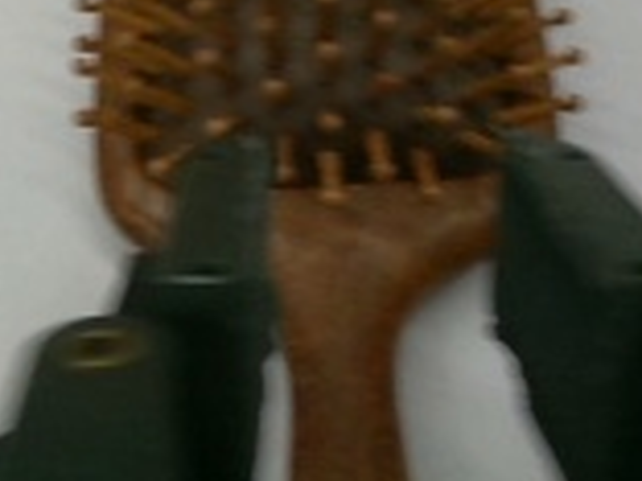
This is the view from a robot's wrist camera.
- closest to cam between the point at column 224, row 228 and the point at column 512, row 80?
- The point at column 224, row 228
- What's the camera depth reading for the point at column 327, row 195? (Unit: inches) No need to be exact.
- 6 in
- Assess if the point at column 607, row 26 is at a larger distance from the camera than the point at column 607, row 195.
- Yes
